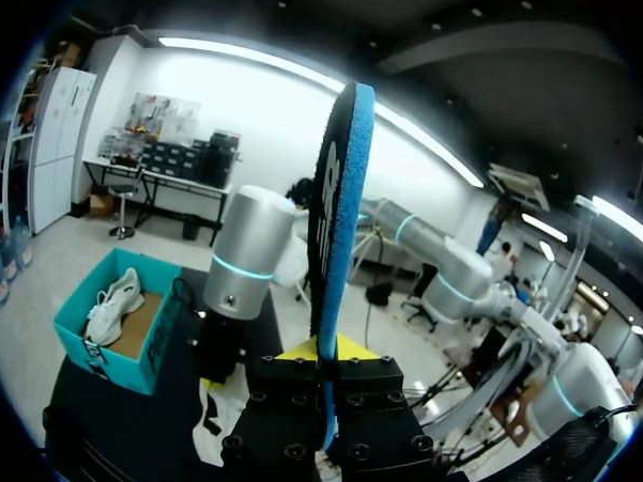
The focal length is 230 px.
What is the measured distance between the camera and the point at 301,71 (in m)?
2.18

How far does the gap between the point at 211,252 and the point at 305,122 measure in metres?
2.12

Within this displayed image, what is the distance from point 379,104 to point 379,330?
9.275 feet

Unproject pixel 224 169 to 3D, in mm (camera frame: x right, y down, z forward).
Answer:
(-1137, -842, 2377)

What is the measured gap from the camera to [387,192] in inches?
142.23

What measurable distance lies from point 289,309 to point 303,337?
373mm

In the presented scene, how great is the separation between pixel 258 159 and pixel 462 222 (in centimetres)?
434.8

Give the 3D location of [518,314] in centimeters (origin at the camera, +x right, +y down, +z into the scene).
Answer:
(69.1, 25.2, 53.7)

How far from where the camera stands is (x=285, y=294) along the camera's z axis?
7.771ft

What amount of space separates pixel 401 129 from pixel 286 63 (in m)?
2.14

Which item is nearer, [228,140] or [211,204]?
[228,140]

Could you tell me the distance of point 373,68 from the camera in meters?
2.38

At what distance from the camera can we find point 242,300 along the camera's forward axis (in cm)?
29.6

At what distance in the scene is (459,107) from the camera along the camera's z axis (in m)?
2.64

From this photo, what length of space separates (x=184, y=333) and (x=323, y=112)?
3113mm

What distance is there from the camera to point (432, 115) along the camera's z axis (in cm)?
291.5

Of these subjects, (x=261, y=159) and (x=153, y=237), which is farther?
(x=261, y=159)

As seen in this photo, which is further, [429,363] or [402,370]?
[429,363]

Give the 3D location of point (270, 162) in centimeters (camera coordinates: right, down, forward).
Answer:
(-69.9, -106.1, 288.9)

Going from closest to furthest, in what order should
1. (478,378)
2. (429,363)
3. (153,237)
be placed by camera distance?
(478,378) < (429,363) < (153,237)

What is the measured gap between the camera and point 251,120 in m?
2.59

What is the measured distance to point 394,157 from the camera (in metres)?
3.41

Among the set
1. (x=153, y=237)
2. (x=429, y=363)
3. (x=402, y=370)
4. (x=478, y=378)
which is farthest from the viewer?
(x=153, y=237)
